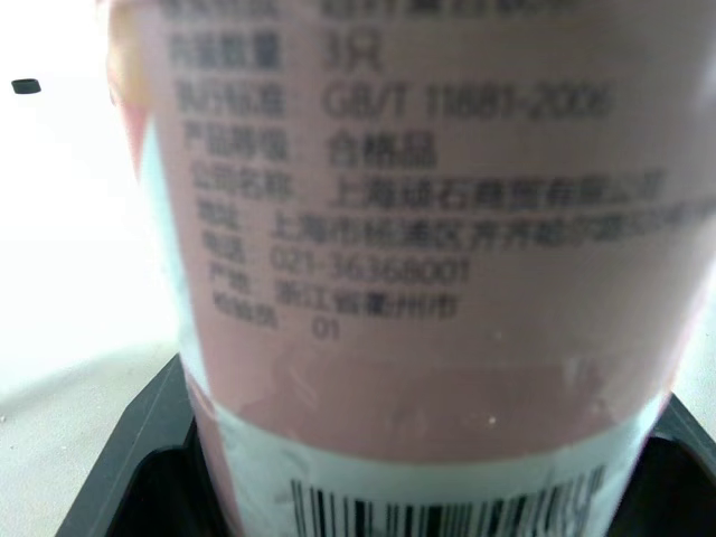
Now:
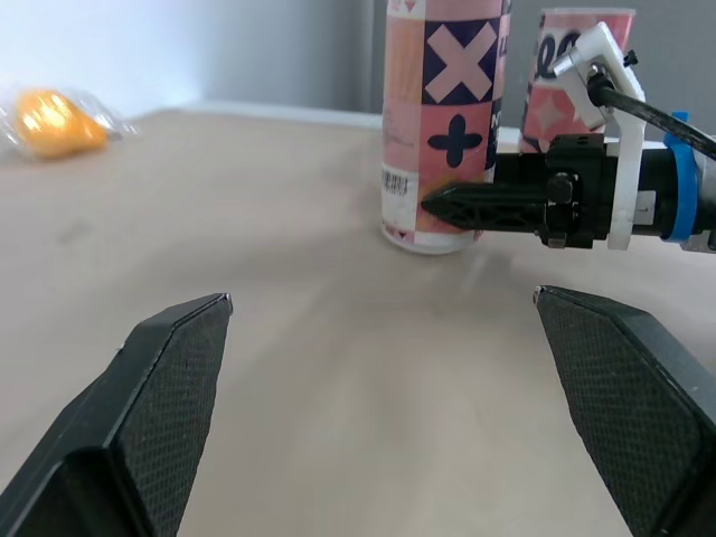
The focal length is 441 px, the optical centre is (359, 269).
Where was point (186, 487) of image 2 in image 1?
on the gripper
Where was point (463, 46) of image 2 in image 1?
out of view
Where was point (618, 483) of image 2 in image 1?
on the gripper
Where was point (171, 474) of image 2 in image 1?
on the gripper
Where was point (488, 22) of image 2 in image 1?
out of view
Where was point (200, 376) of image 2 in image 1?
on the gripper
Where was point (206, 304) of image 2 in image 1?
on the gripper
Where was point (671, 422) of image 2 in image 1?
on the gripper
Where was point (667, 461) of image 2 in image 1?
on the gripper
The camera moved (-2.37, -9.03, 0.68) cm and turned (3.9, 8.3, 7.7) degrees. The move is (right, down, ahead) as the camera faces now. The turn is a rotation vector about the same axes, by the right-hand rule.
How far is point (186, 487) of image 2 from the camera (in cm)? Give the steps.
Match in image 1: it moves with the camera, so can't triangulate
Depth by eye ≈ 7.5 cm
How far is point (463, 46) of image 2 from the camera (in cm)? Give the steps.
Match in image 1: out of view, so can't triangulate
Depth by eye ≈ 22.6 cm
